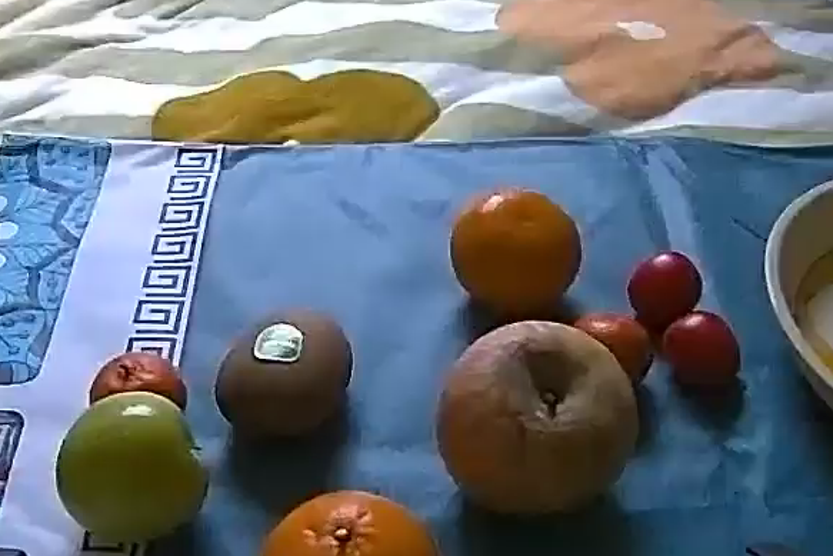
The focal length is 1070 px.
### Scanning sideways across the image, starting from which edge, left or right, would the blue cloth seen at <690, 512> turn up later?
left

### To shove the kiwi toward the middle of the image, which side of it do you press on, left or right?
left

